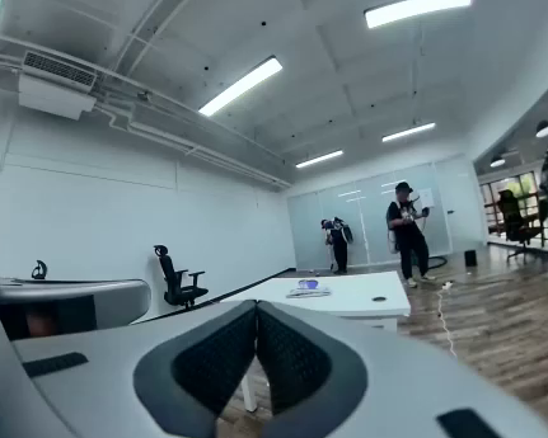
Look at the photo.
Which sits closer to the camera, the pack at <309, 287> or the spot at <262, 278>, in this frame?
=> The nearer to the camera, of the pack at <309, 287> and the spot at <262, 278>, is the pack at <309, 287>.
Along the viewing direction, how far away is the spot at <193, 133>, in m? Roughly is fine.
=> The distance between the lens and the spot at <193, 133> is 3.3 m.
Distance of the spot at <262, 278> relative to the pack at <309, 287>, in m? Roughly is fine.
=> From the pack at <309, 287> to the spot at <262, 278> it is 3.6 m.
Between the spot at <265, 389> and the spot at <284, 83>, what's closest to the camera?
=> Between the spot at <265, 389> and the spot at <284, 83>, the one that comes first in depth is the spot at <265, 389>.
